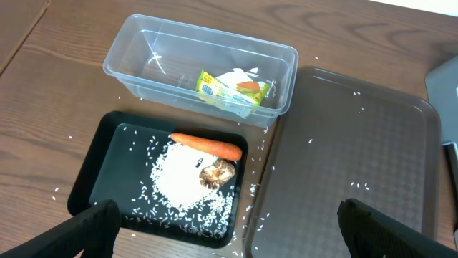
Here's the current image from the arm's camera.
The yellow-green wrapper located at <215, 86> is located 14.0 in from the end effector's fingertips.
I need to move sideways to line up with the black tray located at <96, 168>, and the move is 9.5 in left.
To line the gripper up with the carrot located at <208, 146>, it needs to move 1.6 in left.
The range from the camera to the black tray located at <96, 168> is 16.3 in.
Along where the gripper points, the separation between its tips and the carrot located at <208, 146> is 11.4 in.
